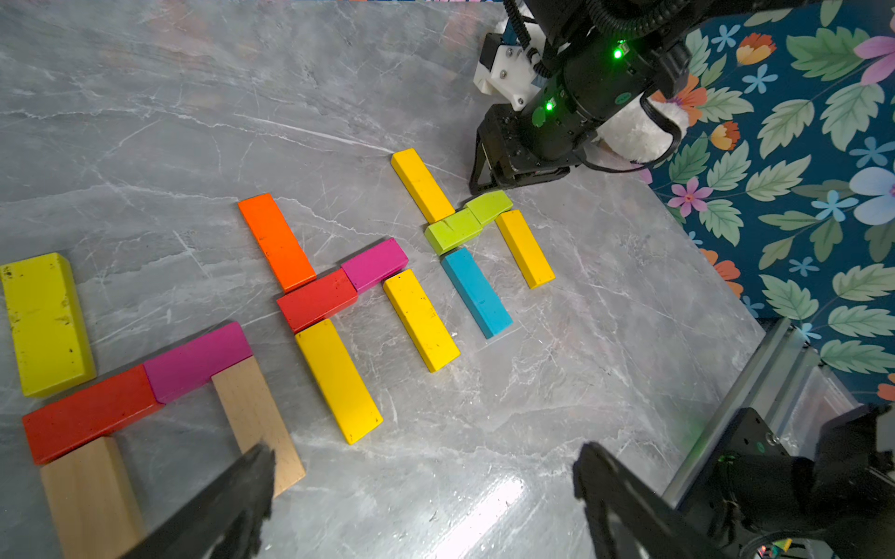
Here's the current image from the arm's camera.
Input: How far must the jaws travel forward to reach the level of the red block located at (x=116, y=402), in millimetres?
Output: 83
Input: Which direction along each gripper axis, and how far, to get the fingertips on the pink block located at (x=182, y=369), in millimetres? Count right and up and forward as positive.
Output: (-174, -62, 106)
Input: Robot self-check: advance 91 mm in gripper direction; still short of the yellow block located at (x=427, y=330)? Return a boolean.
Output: true
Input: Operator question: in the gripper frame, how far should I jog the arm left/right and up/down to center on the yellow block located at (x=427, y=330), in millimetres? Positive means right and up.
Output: (-5, -79)
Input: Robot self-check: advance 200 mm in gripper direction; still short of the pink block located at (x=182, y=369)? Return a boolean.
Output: false
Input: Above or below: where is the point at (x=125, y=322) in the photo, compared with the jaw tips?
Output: above
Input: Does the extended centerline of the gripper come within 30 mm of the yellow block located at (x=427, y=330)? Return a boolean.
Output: false
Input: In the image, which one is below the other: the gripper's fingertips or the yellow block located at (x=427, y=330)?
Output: the gripper's fingertips
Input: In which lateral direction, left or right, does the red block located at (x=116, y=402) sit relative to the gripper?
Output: left
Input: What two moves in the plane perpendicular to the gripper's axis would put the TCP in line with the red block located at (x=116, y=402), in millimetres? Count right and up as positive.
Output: (-202, -67)
